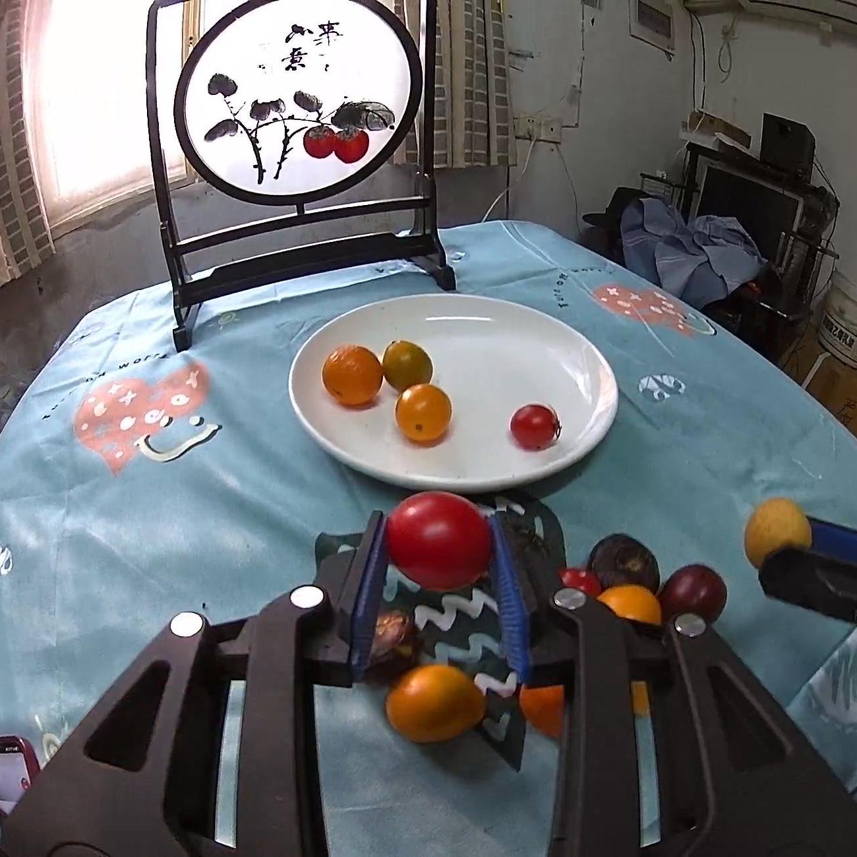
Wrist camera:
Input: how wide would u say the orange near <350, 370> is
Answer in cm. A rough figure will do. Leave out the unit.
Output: 5
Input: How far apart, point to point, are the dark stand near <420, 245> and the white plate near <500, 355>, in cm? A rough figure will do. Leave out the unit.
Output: 25
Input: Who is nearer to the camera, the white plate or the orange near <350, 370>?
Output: orange
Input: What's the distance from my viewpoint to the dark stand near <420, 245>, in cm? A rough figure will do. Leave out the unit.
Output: 52
